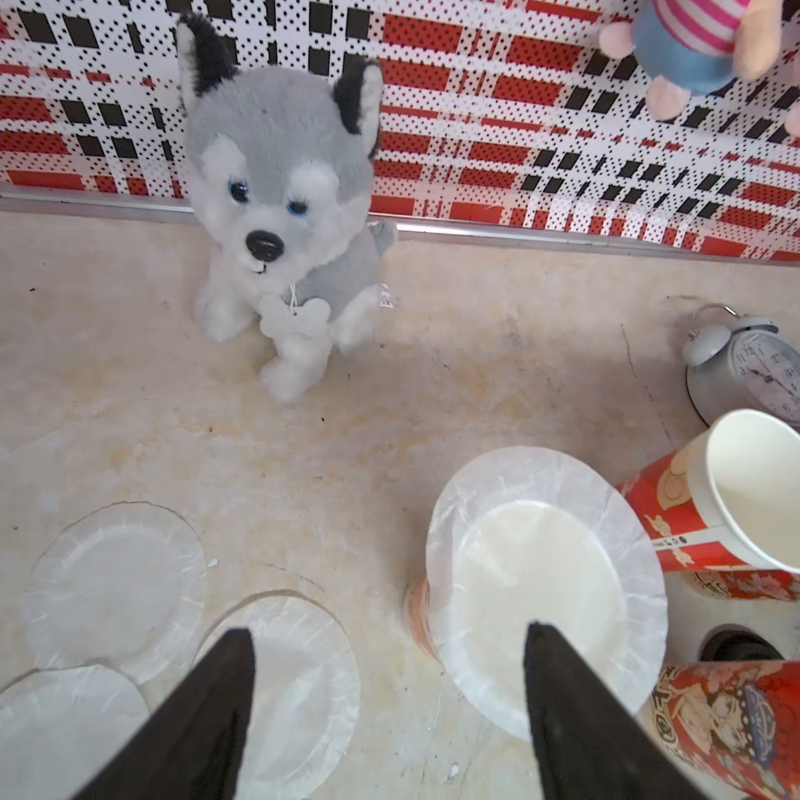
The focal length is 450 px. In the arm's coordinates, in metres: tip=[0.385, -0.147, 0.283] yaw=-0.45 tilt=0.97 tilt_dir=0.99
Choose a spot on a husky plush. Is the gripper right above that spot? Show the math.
Husky plush: at (289, 201)
Where the gripper would land: (319, 650)
Gap right in the image ≈ -0.043 m
Gap up in the image ≈ 0.219 m
Image right, in the arm's axes = (cos(yaw), sin(yaw)) = (cos(-0.45), sin(-0.45)) = (0.900, -0.435)
Image up, in the arm's axes = (-sin(yaw), cos(yaw)) = (0.435, 0.900)
Move = gap right × image right + gap up × image up = -0.043 × (0.900, -0.435) + 0.219 × (0.435, 0.900) = (0.057, 0.216) m
Goal = tip + move = (0.385, -0.147) + (0.057, 0.216) = (0.442, 0.069) m
Length of the move = √(0.057² + 0.216²) = 0.223 m
Lined up (within 0.02 m)? 0.223 ≥ 0.02, so no
